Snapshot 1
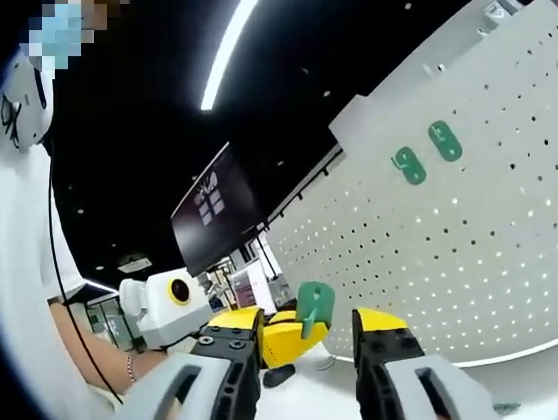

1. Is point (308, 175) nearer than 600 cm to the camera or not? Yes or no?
Yes.
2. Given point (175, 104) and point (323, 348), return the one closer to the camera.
point (323, 348)
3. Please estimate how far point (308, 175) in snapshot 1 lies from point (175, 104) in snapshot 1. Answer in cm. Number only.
284.8
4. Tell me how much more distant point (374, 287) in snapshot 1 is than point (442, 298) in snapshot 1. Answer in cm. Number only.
9.4
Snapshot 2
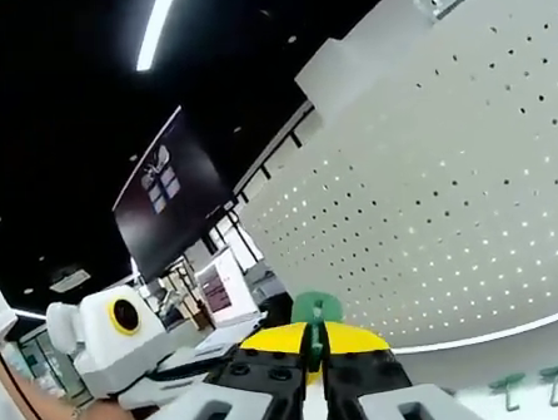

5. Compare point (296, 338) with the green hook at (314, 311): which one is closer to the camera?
point (296, 338)
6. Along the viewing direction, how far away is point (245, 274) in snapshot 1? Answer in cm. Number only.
89.2
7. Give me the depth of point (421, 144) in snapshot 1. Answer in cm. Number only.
18.2
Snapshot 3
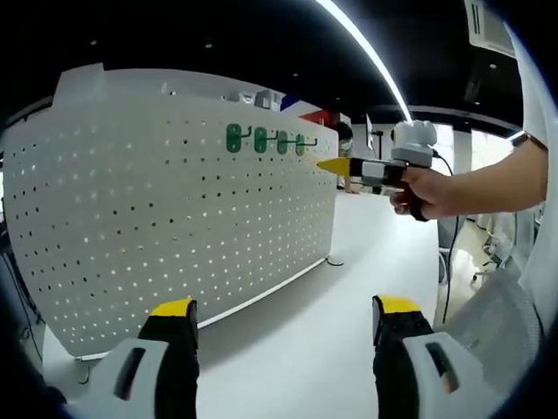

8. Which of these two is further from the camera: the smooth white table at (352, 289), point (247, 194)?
smooth white table at (352, 289)
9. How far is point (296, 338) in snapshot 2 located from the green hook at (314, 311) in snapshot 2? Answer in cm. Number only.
3.0
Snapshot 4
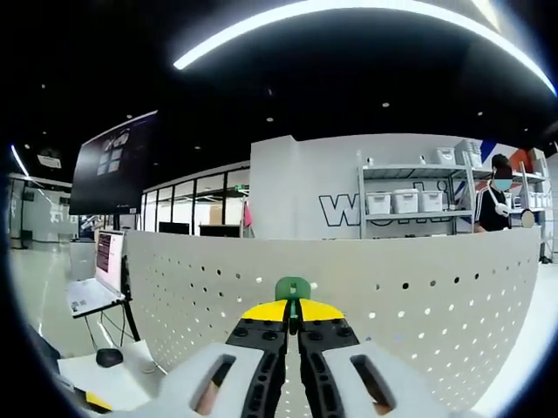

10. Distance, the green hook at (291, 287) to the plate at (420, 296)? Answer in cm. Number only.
10.8
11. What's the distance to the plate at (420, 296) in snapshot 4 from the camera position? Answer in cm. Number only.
11.3
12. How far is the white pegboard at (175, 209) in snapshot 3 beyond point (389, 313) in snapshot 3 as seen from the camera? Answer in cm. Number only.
15.0
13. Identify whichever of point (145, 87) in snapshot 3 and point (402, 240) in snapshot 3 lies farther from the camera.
point (145, 87) in snapshot 3
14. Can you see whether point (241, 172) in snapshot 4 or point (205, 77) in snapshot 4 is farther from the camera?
point (241, 172) in snapshot 4
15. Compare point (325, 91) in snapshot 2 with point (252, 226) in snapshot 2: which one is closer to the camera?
point (252, 226) in snapshot 2
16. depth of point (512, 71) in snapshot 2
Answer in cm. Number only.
14.3
